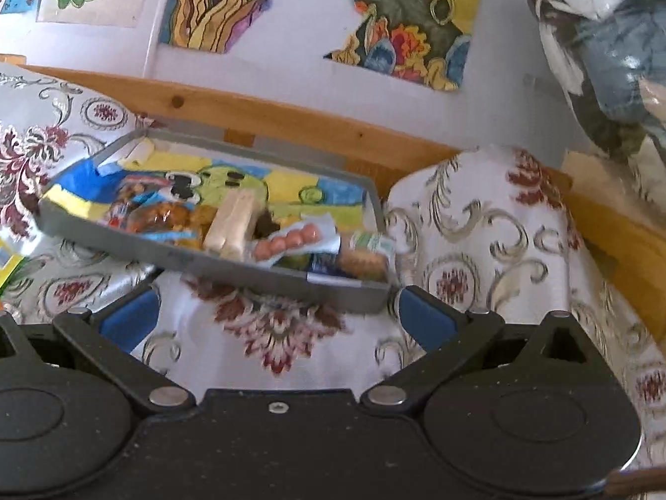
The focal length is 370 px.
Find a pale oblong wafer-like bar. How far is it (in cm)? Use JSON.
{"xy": [232, 225], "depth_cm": 35.0}
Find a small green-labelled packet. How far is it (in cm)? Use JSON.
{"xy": [367, 250], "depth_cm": 31.1}
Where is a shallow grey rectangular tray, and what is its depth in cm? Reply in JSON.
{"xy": [225, 262], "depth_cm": 30.6}
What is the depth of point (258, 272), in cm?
30.6
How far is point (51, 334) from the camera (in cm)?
7.6
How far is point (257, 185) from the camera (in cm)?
50.4
